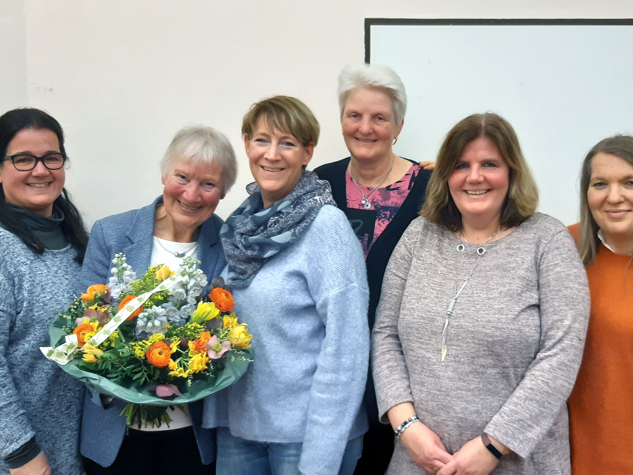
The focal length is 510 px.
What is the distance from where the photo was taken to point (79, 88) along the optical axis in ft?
7.86

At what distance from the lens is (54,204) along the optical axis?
1850 mm

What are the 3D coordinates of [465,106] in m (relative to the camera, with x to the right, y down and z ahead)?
(0.71, -0.62, 2.37)

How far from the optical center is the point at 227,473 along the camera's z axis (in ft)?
5.09

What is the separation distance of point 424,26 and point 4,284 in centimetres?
197

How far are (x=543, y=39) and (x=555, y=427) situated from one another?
1.78 metres

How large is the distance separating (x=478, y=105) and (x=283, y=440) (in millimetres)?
1741

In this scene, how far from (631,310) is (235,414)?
1169 mm

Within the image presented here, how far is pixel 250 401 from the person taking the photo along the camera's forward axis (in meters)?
1.49

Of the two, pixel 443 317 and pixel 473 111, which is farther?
pixel 473 111

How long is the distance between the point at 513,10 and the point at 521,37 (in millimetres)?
127

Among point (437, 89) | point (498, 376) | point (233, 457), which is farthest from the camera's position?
point (437, 89)

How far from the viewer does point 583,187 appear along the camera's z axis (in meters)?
1.56

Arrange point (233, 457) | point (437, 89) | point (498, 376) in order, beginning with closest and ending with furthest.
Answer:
point (498, 376) → point (233, 457) → point (437, 89)

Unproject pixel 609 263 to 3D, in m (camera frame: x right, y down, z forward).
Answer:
(0.87, 0.08, 1.47)

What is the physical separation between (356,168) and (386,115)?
0.76ft

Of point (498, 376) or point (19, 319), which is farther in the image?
point (19, 319)

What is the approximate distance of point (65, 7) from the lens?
2370 mm

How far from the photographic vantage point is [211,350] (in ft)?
4.39

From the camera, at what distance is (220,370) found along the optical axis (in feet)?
4.62

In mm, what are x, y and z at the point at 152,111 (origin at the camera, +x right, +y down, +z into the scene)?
(-768, -590, 2420)

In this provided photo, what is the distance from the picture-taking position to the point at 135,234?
5.61 feet

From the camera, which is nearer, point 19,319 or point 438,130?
point 19,319
